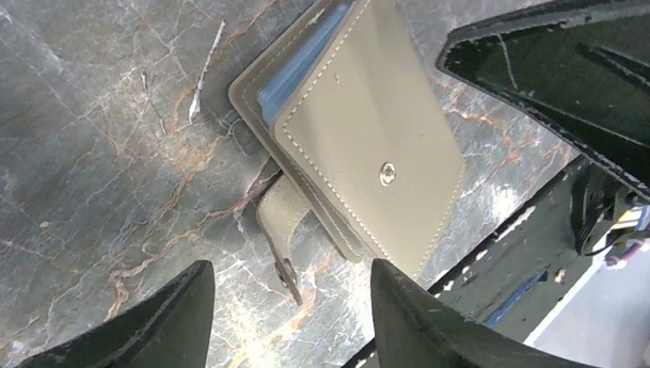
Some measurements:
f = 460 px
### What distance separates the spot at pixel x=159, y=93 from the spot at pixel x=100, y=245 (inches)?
2.0 inches

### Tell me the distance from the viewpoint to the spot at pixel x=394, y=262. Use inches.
7.3 inches

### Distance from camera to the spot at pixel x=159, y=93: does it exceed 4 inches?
yes

